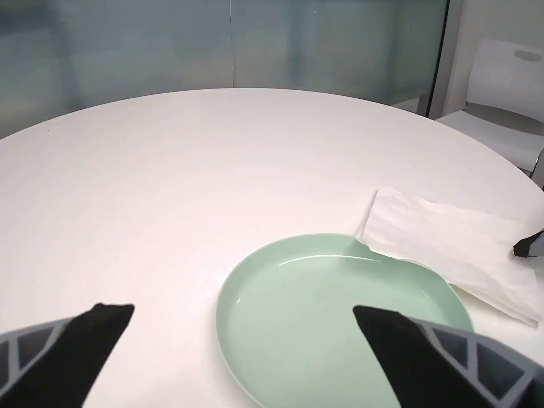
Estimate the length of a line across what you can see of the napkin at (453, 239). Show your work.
Actual size ≈ 18.7 cm
Edge pixels: (373, 200), (536, 280)
Apparent size = √((536 - 373)² + (280 - 200)²) = 182 px
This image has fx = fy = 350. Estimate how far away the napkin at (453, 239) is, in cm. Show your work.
Depth = focal length × actual size / apparent size = 350 × 18.7 / 182 = 36.0 cm
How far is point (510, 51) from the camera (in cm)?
152.4
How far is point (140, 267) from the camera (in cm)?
33.4
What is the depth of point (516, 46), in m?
1.501
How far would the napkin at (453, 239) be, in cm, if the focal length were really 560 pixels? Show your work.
Depth = focal length × actual size / apparent size = 560 × 18.7 / 182 = 57.5 cm
